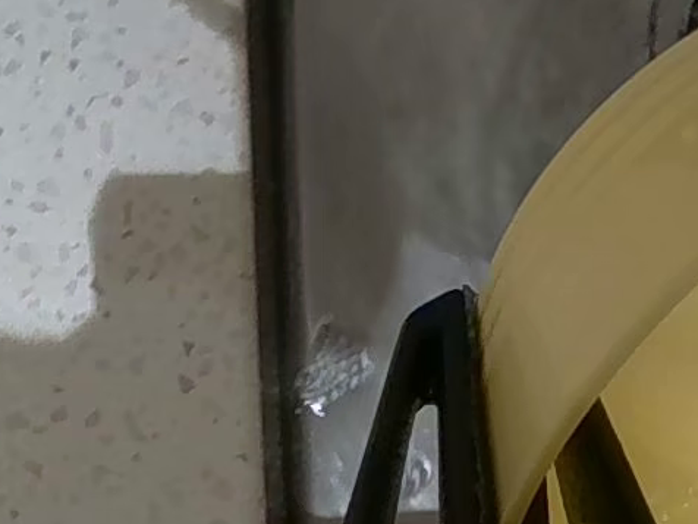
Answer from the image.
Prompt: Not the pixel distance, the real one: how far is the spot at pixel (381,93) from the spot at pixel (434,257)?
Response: 79 mm

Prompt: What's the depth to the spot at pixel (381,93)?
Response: 446 mm

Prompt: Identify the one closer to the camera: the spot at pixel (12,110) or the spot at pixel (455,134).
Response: the spot at pixel (12,110)

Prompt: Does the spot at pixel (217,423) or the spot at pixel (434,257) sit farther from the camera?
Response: the spot at pixel (434,257)

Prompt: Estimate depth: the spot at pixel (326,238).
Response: 434 mm

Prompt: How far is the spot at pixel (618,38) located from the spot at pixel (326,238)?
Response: 173 mm

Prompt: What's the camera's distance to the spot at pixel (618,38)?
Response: 469 mm

